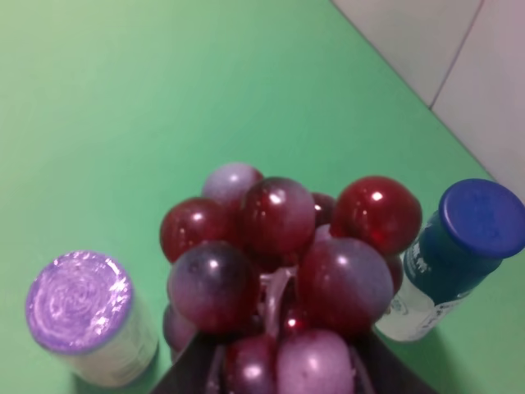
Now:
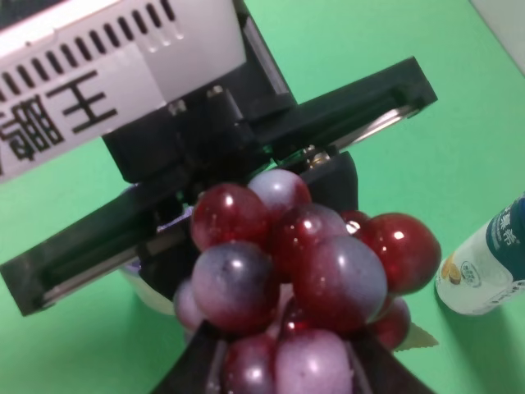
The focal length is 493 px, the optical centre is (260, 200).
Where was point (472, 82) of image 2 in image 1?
[380, 118]
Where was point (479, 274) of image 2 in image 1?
[404, 302]
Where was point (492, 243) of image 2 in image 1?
[409, 272]
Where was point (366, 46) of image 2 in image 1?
[279, 96]
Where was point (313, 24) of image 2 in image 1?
[227, 80]
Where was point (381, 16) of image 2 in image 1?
[289, 67]
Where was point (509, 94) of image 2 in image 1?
[416, 126]
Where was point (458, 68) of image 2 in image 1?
[366, 107]
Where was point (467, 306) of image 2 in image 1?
moved
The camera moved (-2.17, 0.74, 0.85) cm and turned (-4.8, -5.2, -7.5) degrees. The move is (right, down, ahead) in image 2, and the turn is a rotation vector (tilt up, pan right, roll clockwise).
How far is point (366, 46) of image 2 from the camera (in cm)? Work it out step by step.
Match in image 1: (279, 96)
Lens distortion: small
Without the rotation = (279, 96) rotated by (4.8, 5.2, 7.5) degrees = (342, 57)
Parallax in x = 342 − 366 = -24 px
Pixels from centre = 342 − 260 = 82 px
Depth = (focal length × move right − pixels from centre × move ahead) / parallax = (493 × (-2.17) − 82 × 0.85) / (-24) = (-1069.81 − 69.7) / (-24) = -1139.51 / (-24) = 47.5 cm
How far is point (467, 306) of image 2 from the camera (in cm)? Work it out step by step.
Match in image 1: it moved, so can't triangulate
Depth ≈ 11.1 cm
